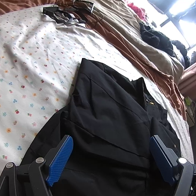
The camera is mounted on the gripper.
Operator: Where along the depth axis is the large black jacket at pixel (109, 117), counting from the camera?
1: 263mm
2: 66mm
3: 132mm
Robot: 1: 263mm
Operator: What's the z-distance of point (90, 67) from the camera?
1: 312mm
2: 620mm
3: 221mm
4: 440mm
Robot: 1: 312mm
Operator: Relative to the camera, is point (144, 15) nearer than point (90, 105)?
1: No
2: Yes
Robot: 1: No
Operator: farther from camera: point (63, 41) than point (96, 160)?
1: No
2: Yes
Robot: 2: Yes
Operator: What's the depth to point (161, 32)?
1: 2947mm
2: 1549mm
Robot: 2: 1549mm
